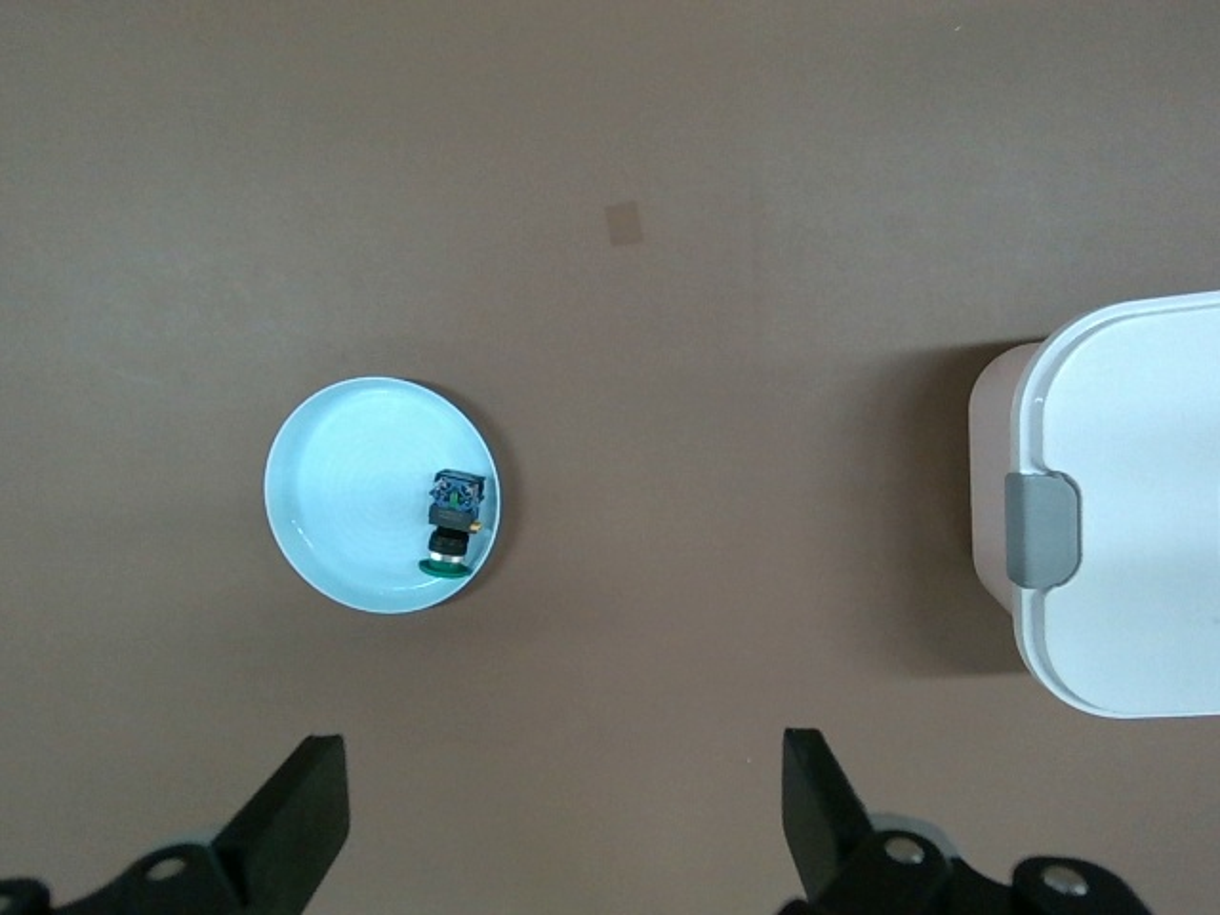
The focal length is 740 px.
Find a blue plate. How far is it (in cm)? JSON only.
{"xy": [357, 456], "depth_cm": 58.1}
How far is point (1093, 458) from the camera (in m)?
0.40
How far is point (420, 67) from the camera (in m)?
0.54
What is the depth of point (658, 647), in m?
0.59
